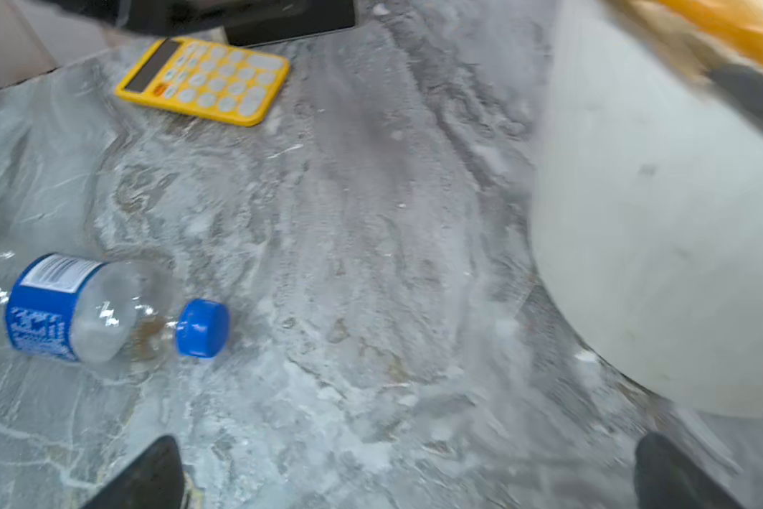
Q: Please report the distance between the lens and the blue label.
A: Roughly 10.5 inches
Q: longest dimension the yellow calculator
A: Roughly 5.5 inches
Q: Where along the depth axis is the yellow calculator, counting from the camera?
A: Roughly 17.6 inches
